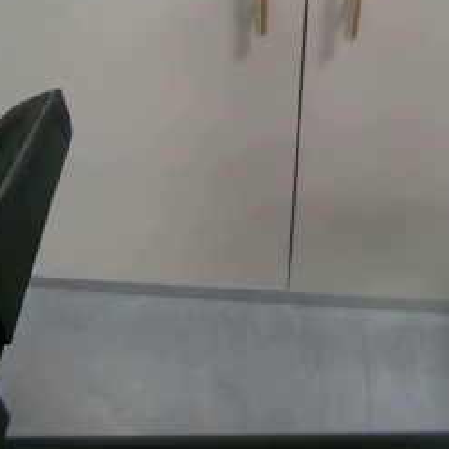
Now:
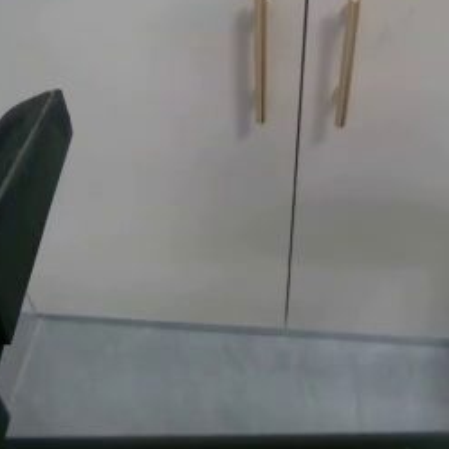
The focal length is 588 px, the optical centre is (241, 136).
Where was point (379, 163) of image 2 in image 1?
[393, 89]
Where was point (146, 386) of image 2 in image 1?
[138, 357]
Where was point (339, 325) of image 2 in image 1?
[347, 287]
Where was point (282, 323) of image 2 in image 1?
[284, 286]
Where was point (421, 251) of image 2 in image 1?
[437, 198]
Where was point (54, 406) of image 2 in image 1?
[39, 378]
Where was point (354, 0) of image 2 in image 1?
out of view
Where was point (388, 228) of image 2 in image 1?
[402, 169]
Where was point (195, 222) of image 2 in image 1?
[189, 165]
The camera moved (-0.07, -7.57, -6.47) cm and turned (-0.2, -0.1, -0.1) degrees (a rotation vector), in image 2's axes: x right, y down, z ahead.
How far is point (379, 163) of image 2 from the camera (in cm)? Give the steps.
Match in image 1: (393, 89)
Lens distortion: small
With the camera's turn undone = (393, 89) rotated by (0.2, 0.1, 0.1) degrees = (394, 87)
Shift in y = 87 - 163 = -76 px
Pixels from centre = 87 - 136 = -49 px
Depth = (focal length · move down - pixels from centre · move ahead) / shift = (588 · (-7.57) - (-49) · (-6.47)) / (-76) = (-4451.16 - 317.03) / (-76) = -4768.19 / (-76) = 62.7 cm
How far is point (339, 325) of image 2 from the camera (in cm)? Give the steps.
Match in image 1: (347, 287)
Lens distortion: small
With the camera's turn undone = (347, 287) rotated by (0.2, 0.1, 0.1) degrees = (348, 285)
Shift in y = 285 - 325 = -40 px
Pixels from centre = 285 - 136 = 149 px
Depth = (focal length · move down - pixels from centre · move ahead) / shift = (588 · (-7.57) - 149 · (-6.47)) / (-40) = (-4451.16 - (-964.03)) / (-40) = -3487.13 / (-40) = 87.2 cm
